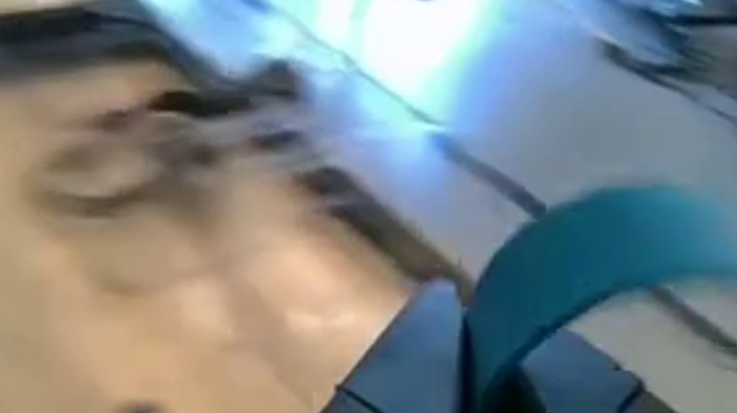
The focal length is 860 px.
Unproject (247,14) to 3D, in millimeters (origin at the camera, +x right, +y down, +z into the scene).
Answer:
(-406, -651, 2896)

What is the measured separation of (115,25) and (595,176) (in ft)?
6.338

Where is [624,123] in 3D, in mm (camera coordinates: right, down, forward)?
(818, -268, 2720)

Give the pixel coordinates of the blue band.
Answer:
(515, 342)

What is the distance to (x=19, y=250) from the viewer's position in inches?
19.02

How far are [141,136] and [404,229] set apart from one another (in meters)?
0.192

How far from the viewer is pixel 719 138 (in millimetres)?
2758

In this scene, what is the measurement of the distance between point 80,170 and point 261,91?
5.98 inches

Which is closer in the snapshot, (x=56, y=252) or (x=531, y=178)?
(x=56, y=252)

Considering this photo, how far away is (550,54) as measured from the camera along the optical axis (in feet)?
10.094

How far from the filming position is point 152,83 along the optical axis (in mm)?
653

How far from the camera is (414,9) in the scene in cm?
318.5

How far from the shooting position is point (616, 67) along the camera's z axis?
3073 mm

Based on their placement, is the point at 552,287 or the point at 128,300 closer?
the point at 552,287

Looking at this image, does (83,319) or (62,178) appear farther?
(62,178)

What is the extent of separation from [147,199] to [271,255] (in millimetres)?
88

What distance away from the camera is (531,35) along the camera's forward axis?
318.6cm

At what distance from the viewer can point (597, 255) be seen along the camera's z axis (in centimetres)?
8.1
